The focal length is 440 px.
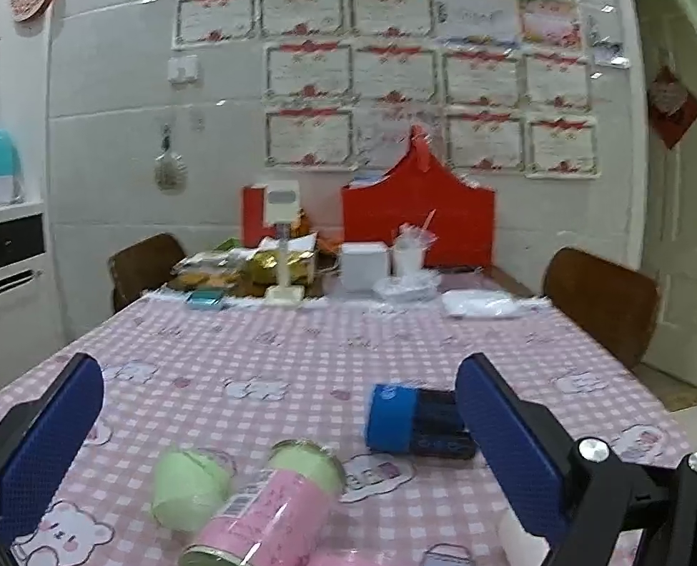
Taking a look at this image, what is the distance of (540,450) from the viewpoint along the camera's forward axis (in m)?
0.081

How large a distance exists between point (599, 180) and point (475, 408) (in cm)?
147.6

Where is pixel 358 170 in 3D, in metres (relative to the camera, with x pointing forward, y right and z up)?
(1.289, 0.034, 0.333)

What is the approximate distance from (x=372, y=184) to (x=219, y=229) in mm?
529

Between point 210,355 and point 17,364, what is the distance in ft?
3.600

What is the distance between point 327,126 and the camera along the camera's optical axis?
125.7 centimetres

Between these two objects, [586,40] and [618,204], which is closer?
[586,40]

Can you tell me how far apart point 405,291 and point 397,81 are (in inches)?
27.73

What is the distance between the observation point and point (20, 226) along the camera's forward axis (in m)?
1.188

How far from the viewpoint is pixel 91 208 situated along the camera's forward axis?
132.7 centimetres

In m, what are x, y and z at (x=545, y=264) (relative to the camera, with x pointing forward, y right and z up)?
(1.357, 0.654, 0.044)

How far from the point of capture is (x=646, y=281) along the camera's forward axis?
0.715m

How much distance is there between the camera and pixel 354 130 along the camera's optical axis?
4.131 ft

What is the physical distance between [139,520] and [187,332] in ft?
1.380

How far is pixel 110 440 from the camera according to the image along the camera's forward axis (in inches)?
15.13

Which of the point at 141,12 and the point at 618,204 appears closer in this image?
the point at 141,12

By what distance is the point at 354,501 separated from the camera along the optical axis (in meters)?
0.344

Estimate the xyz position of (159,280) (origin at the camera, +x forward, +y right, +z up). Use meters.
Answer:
(0.980, -0.445, 0.000)

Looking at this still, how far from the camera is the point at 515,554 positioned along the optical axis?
0.244 meters

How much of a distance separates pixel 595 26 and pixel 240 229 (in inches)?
55.15

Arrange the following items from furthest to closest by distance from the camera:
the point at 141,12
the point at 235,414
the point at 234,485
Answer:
the point at 141,12, the point at 235,414, the point at 234,485

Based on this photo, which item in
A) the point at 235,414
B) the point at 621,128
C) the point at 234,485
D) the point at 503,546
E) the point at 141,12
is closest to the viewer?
the point at 503,546

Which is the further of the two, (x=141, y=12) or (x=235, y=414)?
(x=141, y=12)
